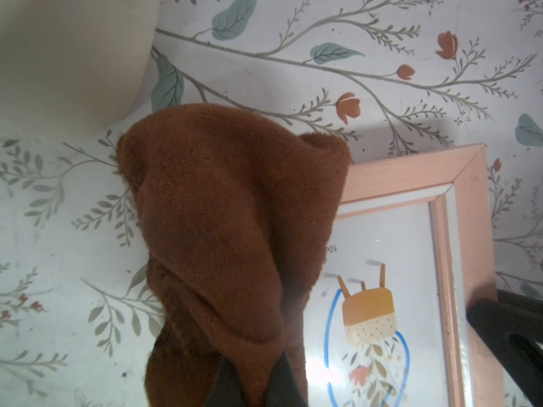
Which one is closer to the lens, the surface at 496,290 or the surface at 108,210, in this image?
the surface at 108,210

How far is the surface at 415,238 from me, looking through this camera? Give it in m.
0.127 metres

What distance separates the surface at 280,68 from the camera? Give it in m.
0.115 metres

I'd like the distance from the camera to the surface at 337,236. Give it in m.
0.120 metres

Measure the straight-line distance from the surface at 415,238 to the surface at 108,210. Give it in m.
0.156 metres

